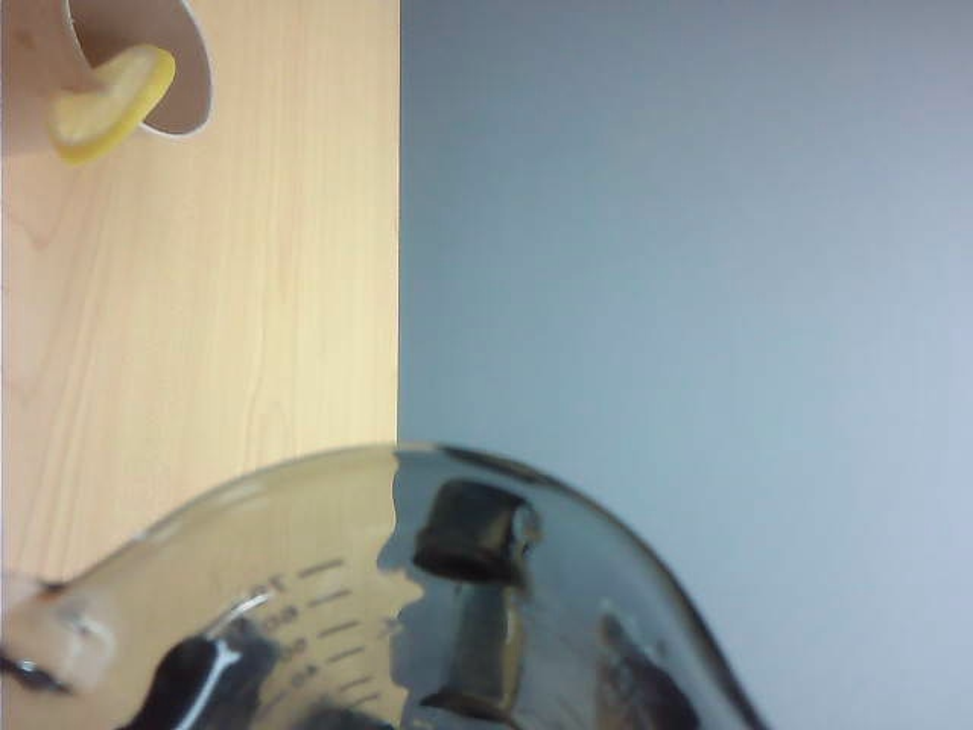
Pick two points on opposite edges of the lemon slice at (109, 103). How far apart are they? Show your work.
Physical size ≈ 5.1 cm
Opposite edges: (55, 147), (171, 55)
Apparent size = sqrt((171 - 55)^2 + (147 - 55)^2) = 148 px
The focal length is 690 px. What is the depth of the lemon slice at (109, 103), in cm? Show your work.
Distance = focal length * physical size / apparent size = 690 * 5.1 / 148 = 23.8 cm
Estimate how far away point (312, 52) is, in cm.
57.9
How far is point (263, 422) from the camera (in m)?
0.468
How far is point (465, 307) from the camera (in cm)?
68.6
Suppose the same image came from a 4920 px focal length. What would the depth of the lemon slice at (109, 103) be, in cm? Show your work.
Distance = focal length * physical size / apparent size = 4920 * 5.1 / 148 = 169.5 cm
